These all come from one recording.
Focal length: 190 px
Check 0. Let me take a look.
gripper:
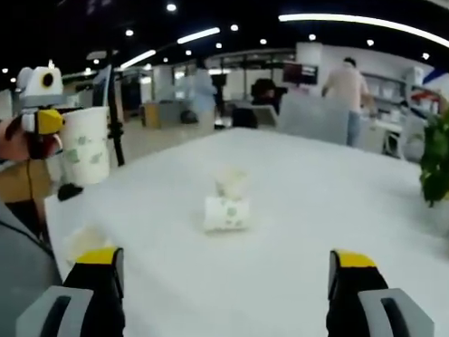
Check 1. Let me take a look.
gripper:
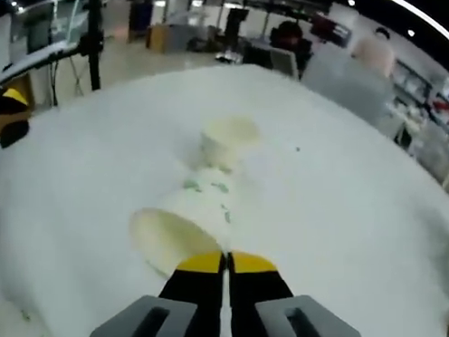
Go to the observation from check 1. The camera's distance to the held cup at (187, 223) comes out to 0.11 meters.
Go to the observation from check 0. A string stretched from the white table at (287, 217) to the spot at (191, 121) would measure 5.38 meters.
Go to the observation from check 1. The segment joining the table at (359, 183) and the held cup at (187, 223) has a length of 0.37 meters.
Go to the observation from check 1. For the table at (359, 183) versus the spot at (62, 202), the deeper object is the table at (359, 183).
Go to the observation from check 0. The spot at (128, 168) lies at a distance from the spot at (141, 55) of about 5.86 meters.
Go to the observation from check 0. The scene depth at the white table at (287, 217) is 0.39 meters.
